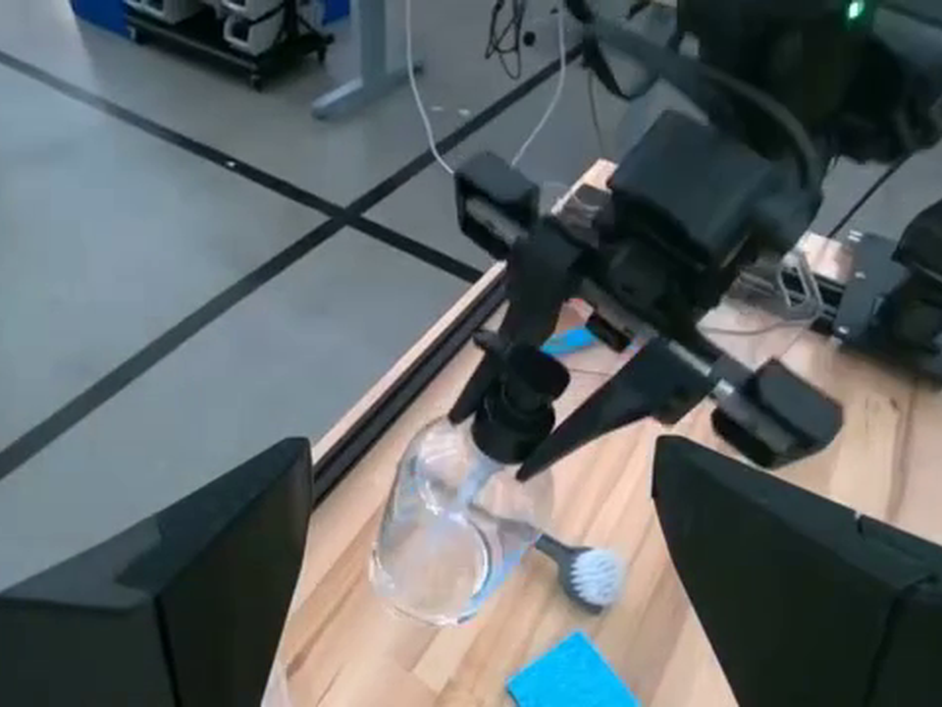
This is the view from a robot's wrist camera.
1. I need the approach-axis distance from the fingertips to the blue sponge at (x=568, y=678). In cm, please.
22.0cm
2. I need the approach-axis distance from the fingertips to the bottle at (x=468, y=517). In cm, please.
14.3cm
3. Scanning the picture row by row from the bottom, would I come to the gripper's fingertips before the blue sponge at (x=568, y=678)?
no
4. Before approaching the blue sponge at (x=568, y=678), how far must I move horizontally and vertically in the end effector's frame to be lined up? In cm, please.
7.8cm right; 28.1cm down
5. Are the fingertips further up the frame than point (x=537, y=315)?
no
